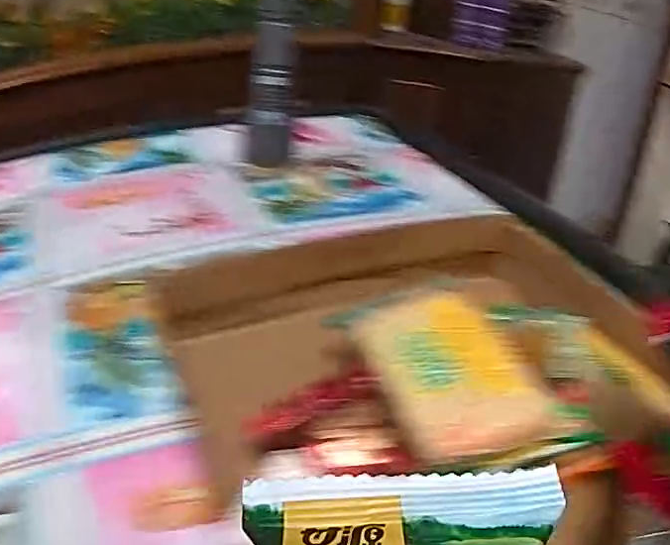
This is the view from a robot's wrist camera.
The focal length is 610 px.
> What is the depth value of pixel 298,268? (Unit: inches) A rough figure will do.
The camera is 12 in from pixel 298,268.
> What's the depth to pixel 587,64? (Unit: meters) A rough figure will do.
1.56 m or so.
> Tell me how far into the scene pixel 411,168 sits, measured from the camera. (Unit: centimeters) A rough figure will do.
It's roughly 53 cm from the lens.
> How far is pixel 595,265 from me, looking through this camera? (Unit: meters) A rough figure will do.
0.40 m or so.
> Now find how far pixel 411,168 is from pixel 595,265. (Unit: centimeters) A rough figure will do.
About 20 cm, straight-line.
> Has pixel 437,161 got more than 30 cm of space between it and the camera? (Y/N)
Y.
